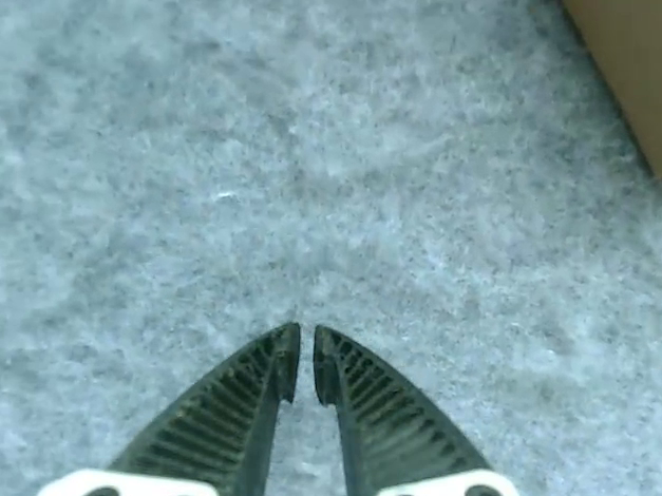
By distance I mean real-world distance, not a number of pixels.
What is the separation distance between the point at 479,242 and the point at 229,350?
3.11 inches

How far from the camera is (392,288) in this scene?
0.138 m

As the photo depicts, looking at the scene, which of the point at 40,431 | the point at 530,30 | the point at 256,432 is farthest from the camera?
the point at 530,30

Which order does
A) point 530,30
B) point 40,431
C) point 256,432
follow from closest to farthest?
point 256,432, point 40,431, point 530,30

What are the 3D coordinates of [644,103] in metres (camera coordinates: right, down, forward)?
(0.090, -0.041, 0.135)

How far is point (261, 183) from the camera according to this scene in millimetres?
142

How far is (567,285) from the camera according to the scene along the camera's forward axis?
0.139 m

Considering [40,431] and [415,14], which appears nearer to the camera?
[40,431]

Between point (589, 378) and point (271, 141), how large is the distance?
0.115 meters

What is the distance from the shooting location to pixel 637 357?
136mm

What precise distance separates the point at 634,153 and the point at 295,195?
0.105 meters

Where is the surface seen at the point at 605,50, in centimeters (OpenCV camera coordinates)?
(8.2, -5.9, 14.1)

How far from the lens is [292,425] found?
0.132 meters

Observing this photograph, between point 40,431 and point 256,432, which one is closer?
point 256,432

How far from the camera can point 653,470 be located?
0.431 ft

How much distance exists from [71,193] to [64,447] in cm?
7.0

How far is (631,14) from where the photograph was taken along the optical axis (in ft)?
0.415

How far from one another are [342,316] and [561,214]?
0.072 meters

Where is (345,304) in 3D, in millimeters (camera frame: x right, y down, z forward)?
(4, 16, 137)

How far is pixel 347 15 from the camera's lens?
5.95 inches

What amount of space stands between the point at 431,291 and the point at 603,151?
0.228ft

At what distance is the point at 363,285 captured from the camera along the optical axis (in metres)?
0.138

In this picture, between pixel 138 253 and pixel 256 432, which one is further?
pixel 138 253
